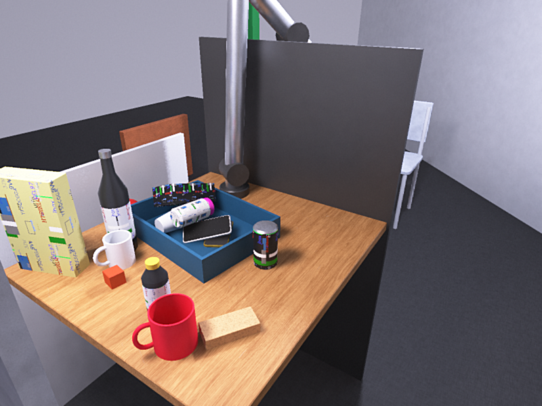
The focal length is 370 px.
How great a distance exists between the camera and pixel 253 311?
2.708 ft

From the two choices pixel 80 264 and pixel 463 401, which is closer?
pixel 80 264

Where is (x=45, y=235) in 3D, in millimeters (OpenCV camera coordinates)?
(-560, 80, 917)

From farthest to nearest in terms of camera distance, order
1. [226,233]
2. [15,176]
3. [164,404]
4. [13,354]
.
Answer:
[164,404], [226,233], [15,176], [13,354]

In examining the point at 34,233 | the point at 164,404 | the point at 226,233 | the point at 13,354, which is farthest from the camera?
the point at 164,404

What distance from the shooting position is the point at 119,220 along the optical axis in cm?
100.9

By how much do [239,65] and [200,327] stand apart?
0.818m

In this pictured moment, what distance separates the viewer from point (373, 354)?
5.642 feet

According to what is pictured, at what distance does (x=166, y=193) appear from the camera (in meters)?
1.121

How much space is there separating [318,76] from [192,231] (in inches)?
24.71

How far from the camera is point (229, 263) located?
1000 mm

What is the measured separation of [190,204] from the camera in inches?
43.87

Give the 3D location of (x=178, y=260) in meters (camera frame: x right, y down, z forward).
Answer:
(-0.251, 0.157, 1.003)

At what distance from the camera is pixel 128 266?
3.291ft

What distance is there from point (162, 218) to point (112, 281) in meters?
0.263

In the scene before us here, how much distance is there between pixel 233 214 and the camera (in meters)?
1.256

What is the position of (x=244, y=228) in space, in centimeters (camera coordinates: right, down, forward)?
(-8.6, 8.2, 118.9)

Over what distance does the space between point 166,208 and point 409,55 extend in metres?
0.891

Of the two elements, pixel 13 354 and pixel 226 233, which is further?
pixel 226 233

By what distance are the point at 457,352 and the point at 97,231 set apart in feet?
5.424

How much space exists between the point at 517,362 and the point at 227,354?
1592 mm

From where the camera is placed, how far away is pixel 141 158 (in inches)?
58.58

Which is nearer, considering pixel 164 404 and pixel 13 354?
pixel 13 354
